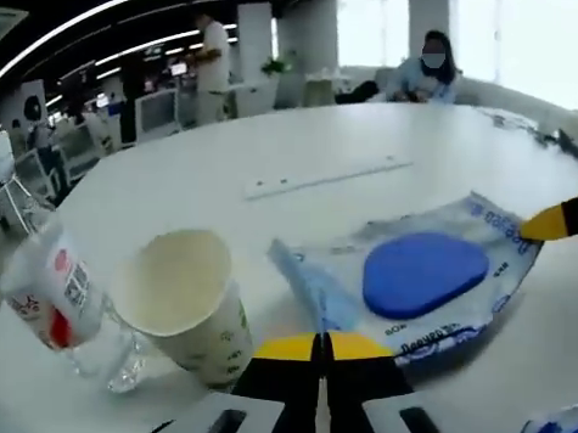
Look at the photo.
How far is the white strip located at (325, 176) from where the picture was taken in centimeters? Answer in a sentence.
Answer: I'd say 37.5 cm.
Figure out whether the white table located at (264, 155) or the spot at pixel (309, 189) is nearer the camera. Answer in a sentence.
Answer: The spot at pixel (309, 189) is closer.
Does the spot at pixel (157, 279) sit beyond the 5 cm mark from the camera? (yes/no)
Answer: yes
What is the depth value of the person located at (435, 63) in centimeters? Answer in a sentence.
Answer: The depth is 129.3 cm.
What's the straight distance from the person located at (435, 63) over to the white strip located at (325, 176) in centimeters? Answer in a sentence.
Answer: The distance is about 160.4 cm.
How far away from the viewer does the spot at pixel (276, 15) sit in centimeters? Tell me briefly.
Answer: Roughly 458.2 cm.
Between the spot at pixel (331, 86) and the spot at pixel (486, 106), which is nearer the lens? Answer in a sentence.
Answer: The spot at pixel (486, 106) is the nearer one.
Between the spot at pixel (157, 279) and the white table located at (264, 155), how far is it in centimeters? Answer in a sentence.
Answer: It comes to 38.7 cm.
